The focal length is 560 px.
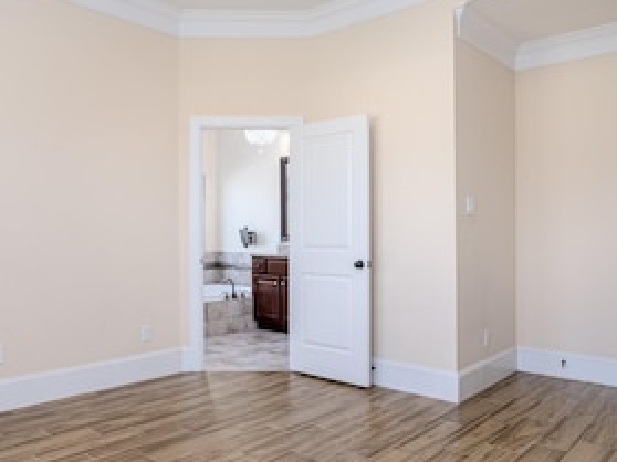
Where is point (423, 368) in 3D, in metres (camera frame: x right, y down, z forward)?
(0.83, 1.03, 4.34)

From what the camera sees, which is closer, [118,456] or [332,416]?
[118,456]

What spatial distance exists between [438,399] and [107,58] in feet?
11.8

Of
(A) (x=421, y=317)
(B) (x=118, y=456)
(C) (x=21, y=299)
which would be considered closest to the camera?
(B) (x=118, y=456)

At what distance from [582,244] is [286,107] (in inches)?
107

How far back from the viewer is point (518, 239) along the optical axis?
521 centimetres

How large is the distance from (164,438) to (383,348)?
197cm

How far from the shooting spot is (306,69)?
497cm

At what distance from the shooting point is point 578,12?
14.4ft

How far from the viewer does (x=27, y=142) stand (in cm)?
375

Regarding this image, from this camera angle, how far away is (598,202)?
486 cm

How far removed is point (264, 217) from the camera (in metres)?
8.19

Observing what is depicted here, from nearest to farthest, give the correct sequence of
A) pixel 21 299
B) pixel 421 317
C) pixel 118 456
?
1. pixel 118 456
2. pixel 21 299
3. pixel 421 317

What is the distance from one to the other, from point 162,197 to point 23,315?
1498mm

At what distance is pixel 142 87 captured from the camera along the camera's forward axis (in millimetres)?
4548

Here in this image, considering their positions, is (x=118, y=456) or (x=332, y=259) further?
(x=332, y=259)

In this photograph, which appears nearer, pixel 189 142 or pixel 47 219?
pixel 47 219

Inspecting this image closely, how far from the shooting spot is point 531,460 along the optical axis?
3.14 m

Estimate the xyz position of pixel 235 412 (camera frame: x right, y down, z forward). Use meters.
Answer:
(-0.52, 1.23, 3.79)

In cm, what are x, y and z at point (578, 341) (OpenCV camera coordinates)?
(218, 91, 492)

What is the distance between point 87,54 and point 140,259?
1.66 meters

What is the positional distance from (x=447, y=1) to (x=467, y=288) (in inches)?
82.4

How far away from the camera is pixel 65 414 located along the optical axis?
11.8 ft
